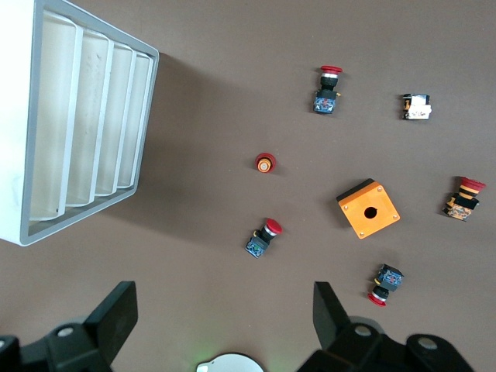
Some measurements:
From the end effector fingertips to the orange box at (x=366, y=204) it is 41.0 cm.
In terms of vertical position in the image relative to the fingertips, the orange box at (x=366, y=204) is further up.
